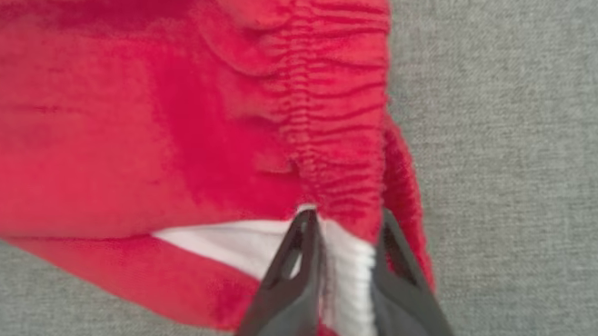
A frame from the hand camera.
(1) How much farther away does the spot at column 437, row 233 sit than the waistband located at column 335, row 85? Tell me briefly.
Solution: The spot at column 437, row 233 sits 1.2 inches further back.
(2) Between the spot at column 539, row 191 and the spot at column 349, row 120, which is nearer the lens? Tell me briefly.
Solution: The closer one is the spot at column 349, row 120.
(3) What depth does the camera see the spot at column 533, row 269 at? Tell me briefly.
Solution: Close to 4.7 inches.
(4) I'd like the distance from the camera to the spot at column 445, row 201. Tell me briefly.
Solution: 4.9 inches from the camera.
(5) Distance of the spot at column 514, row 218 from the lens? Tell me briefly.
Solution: About 4.8 inches.
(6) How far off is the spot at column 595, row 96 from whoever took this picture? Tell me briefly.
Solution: 4.8 inches, roughly.
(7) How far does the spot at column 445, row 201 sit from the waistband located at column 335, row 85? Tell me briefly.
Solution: About 2.1 inches, straight-line.
